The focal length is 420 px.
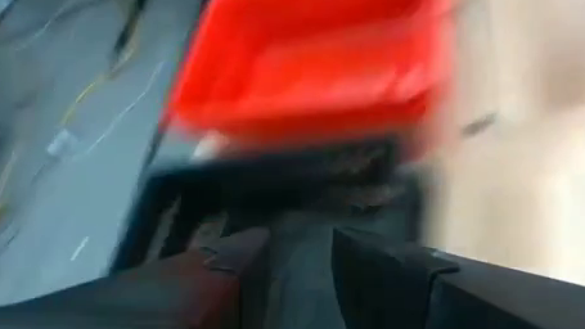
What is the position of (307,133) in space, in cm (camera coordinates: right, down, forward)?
(0.8, -1.6, 22.1)

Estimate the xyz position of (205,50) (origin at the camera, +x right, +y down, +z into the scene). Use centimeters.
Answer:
(-5.9, -7.7, 27.9)

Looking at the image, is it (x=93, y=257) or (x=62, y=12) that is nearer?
(x=93, y=257)

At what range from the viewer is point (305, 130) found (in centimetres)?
21.9

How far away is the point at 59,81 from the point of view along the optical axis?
2168 mm

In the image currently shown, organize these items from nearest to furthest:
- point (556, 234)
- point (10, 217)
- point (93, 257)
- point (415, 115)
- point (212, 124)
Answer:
point (415, 115)
point (212, 124)
point (556, 234)
point (93, 257)
point (10, 217)

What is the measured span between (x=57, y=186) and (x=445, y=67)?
1.79m

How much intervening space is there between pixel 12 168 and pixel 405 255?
236.0 centimetres

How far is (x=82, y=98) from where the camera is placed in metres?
2.00

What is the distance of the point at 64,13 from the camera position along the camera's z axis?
100.13 inches

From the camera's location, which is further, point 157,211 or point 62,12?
point 62,12

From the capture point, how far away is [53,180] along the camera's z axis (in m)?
1.79

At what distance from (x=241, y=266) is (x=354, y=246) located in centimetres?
3.0

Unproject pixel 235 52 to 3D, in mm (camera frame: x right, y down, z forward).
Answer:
(-42, -82, 305)

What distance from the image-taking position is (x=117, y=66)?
6.566 ft

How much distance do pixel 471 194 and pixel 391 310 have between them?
0.31 metres

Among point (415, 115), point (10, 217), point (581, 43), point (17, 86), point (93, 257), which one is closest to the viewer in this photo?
point (415, 115)

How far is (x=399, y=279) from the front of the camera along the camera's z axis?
7.4 cm

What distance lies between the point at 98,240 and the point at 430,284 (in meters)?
1.65

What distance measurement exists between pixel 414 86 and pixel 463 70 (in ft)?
0.85

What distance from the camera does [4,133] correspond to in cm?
215.0

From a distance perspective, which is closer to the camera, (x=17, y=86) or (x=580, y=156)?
(x=580, y=156)

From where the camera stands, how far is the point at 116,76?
1.97 metres
